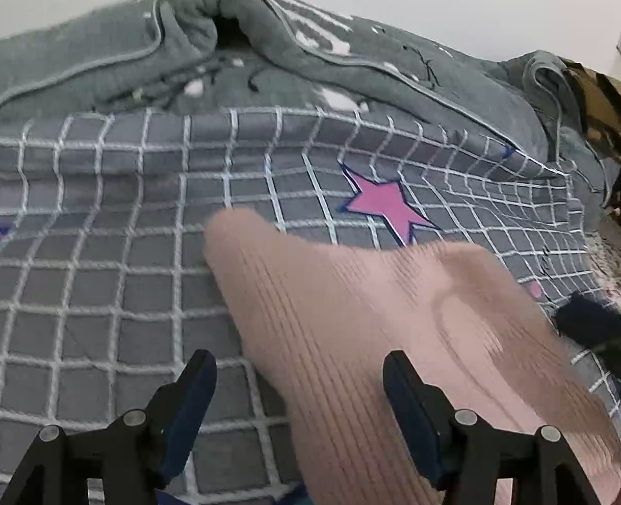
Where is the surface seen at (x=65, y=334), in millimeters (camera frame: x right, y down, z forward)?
(-153, 48, 147)

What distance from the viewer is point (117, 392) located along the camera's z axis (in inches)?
5.38

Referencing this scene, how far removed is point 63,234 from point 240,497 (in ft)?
0.762

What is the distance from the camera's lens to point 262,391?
0.162 meters

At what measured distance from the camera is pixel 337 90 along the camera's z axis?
1.060 ft

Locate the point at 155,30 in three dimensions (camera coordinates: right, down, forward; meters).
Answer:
(-0.157, -0.236, 0.238)

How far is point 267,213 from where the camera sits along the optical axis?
26.4 centimetres

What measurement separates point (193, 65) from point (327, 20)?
23.5 cm

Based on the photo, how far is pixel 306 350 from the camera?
0.450ft

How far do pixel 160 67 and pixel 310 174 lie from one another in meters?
0.196

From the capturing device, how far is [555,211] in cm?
43.9

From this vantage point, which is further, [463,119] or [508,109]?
[508,109]

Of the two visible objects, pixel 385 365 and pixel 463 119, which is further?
pixel 463 119

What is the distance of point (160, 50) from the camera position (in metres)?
0.245

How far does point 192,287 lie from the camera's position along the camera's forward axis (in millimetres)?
203

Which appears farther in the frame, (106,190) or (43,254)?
(106,190)

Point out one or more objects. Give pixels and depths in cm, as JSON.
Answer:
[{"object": "grey checked bedsheet", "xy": [75, 309], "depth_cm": 16.2}, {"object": "pink ribbed knit garment", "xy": [356, 339], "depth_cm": 14.0}, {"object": "rolled grey quilt", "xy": [213, 44], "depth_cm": 26.9}]

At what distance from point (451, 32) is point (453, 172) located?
49.9 centimetres
